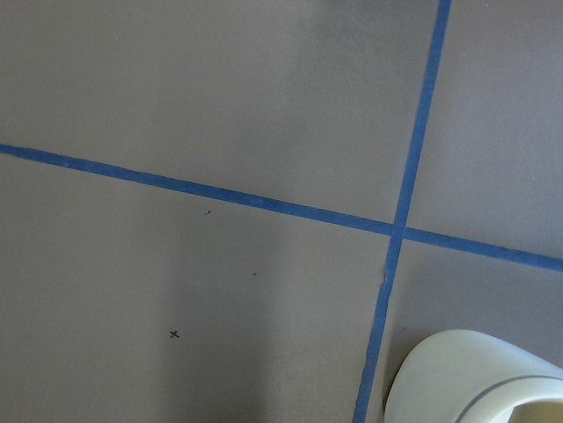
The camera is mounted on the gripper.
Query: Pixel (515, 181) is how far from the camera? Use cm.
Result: 33.6
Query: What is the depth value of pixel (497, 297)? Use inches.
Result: 13.2
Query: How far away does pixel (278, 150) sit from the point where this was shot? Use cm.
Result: 34.4
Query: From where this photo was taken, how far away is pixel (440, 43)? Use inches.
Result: 13.4
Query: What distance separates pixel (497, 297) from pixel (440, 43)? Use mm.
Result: 216
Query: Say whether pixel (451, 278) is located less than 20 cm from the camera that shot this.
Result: No.
